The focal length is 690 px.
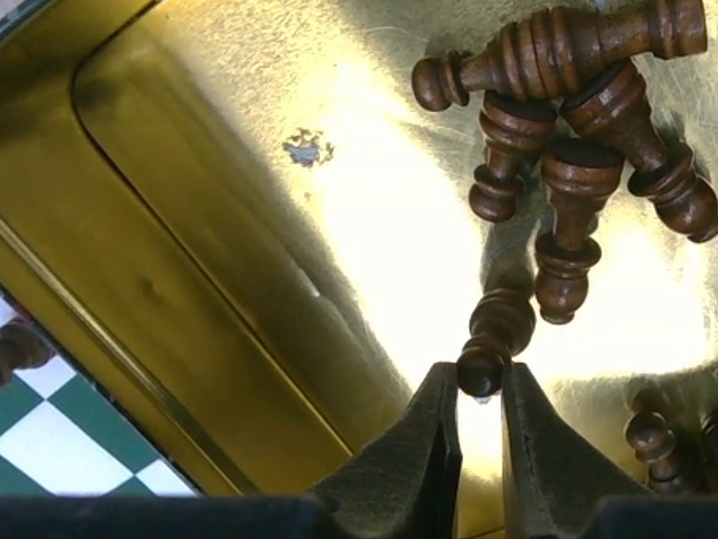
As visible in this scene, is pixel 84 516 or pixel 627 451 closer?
pixel 84 516

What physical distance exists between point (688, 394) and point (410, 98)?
104 mm

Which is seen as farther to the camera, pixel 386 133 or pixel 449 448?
pixel 386 133

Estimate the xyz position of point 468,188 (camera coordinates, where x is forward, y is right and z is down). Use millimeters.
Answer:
(160, 26, -19)

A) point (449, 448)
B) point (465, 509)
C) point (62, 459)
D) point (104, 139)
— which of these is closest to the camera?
point (449, 448)

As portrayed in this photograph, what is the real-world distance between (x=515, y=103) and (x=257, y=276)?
0.281ft

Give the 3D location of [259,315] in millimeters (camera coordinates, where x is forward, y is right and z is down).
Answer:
(193, -26, 13)

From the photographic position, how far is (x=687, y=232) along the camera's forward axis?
0.138 metres

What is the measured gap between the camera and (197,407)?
0.539ft

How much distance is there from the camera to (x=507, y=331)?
151 mm

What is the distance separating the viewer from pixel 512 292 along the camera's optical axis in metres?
0.163

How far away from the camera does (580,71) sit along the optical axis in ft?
0.407

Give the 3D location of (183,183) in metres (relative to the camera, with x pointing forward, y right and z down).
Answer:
(0.180, -0.042, -0.021)

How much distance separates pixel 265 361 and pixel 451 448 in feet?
0.337

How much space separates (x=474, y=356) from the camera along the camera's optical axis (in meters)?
0.140

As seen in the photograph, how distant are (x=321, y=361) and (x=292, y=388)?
1.2 cm

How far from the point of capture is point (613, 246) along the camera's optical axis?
0.156m

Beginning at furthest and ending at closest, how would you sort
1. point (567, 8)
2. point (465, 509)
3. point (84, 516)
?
point (465, 509) → point (567, 8) → point (84, 516)

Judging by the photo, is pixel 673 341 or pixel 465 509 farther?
pixel 465 509

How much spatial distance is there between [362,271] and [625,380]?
7.5cm

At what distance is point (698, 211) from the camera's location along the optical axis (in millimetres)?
134

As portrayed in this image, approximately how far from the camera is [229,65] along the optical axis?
0.536 ft

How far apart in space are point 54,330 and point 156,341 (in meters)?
0.024
